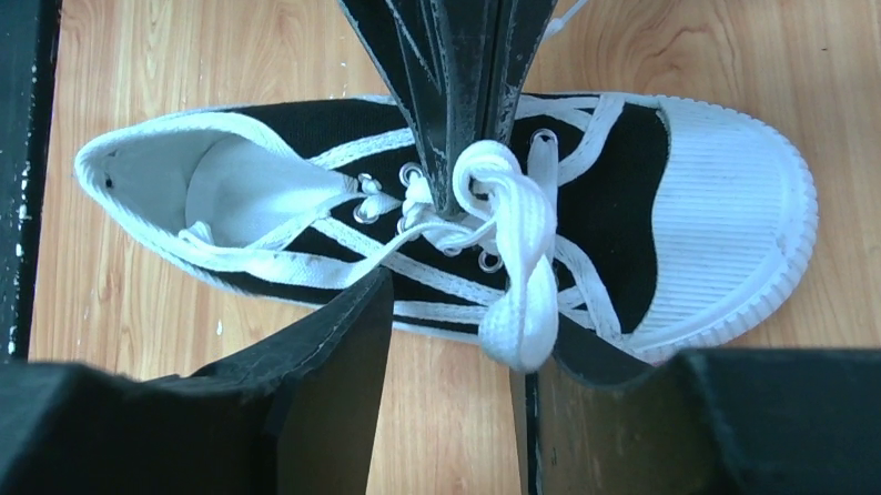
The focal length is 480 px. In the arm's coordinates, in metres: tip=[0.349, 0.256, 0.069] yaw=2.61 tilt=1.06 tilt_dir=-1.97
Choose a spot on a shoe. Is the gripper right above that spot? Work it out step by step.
Shoe: pixel (648, 189)
Spot straight below the gripper: (454, 284)
Offset right in the picture ≈ 0.063 m
Offset up in the picture ≈ 0.030 m
Picture right, in the arm's axes = (cos(yaw), sin(yaw)) = (cos(2.61), sin(2.61)) = (-0.862, 0.507)
Picture up, in the arm's axes = (-sin(yaw), cos(yaw)) = (-0.507, -0.862)
Move = offset right × picture right + offset up × picture up = 0.063 × (-0.862, 0.507) + 0.030 × (-0.507, -0.862) = (-0.070, 0.006) m
Goal = tip + move = (0.349, 0.256) + (-0.070, 0.006) = (0.279, 0.262) m
Distance to move = √((-0.070)² + 0.006²) = 0.070 m
Lined up (within 0.02 m)? 0.070 ≥ 0.02, so no
